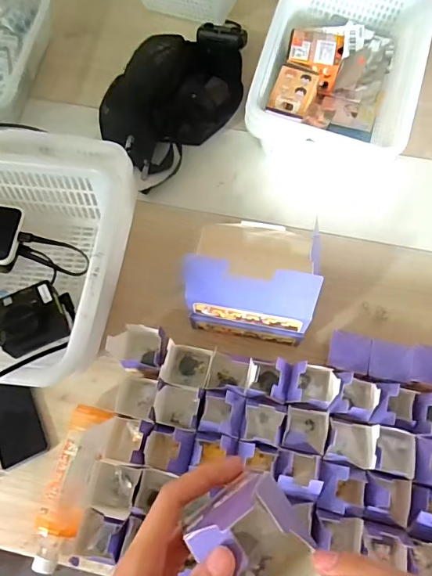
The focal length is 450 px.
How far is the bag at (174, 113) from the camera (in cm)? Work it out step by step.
Edge pixels: (115, 143), (238, 23)
True size ≈ 34.3 cm
Apparent size = sqrt((238 - 115)^2 + (143 - 23)^2) = 172 px
Distance from the camera = focal length * true size / apparent size = 450 * 34.3 / 172 = 89.7 cm
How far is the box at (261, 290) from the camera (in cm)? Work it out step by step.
Edge pixels: (183, 284), (323, 284)
True size ≈ 20.9 cm
Apparent size = 323 - 183 = 140 px
Distance from the camera = focal length * true size / apparent size = 450 * 20.9 / 140 = 67.2 cm
